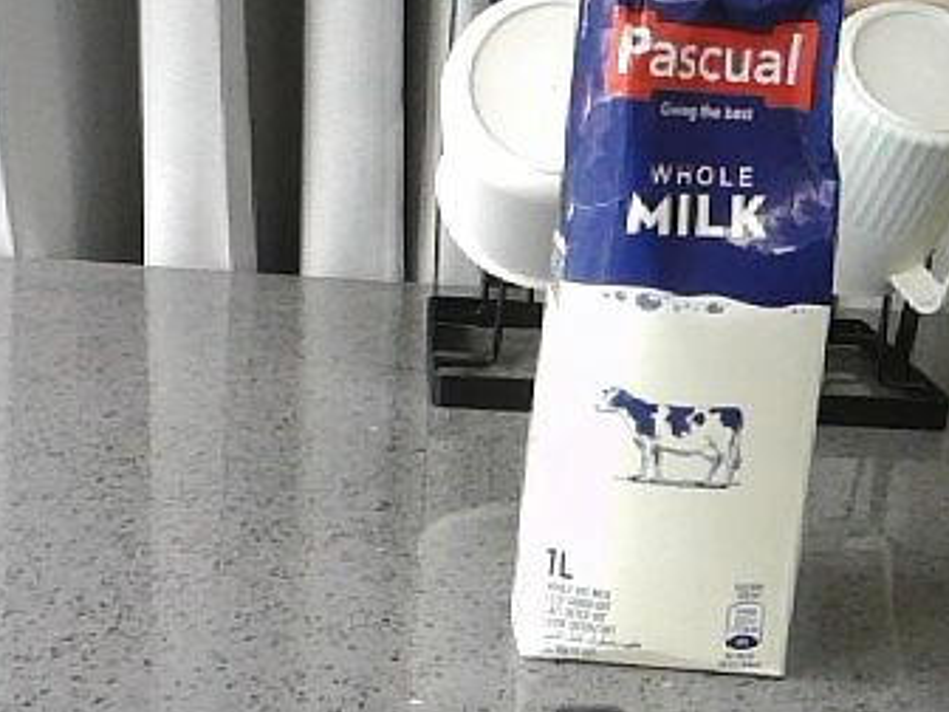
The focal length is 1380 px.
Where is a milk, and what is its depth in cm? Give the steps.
Pixel: (676, 320)
Endpoints: (555, 266), (833, 296)
Span in the image = √((833 - 555)² + (296 - 266)²) = 280 px
Physical span ≈ 6.9 cm
Distance = focal length · physical span / span in the image = 1380 · 6.9 / 280 = 34.0 cm
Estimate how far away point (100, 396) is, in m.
0.548
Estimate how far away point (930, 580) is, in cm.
45.0
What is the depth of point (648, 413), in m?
0.345
